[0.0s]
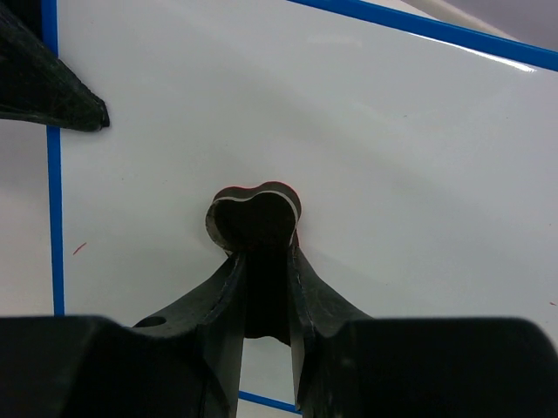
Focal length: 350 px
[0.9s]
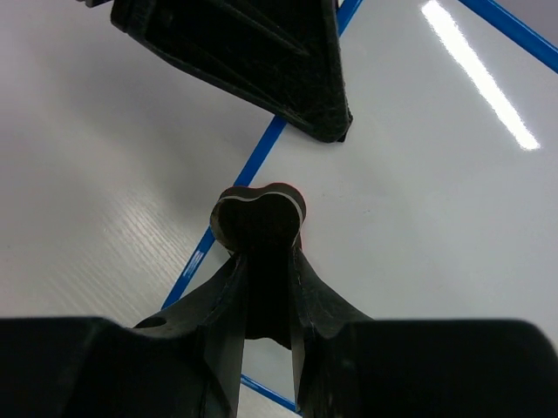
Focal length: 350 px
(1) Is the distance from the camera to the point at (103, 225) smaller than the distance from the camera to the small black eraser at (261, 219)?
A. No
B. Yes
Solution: A
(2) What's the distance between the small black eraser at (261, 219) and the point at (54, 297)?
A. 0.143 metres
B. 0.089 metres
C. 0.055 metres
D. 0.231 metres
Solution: A
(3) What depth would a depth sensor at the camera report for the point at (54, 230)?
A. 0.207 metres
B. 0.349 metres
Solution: A
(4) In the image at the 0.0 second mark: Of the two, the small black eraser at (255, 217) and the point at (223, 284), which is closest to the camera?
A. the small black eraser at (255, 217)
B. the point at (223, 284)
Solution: B
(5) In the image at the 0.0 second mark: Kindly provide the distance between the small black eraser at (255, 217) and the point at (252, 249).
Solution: 0.013 metres
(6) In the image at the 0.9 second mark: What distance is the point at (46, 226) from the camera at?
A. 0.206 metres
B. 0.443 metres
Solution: A
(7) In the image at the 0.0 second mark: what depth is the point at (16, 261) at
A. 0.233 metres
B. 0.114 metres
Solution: A
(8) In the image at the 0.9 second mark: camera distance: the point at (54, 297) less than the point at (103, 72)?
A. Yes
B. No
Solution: A
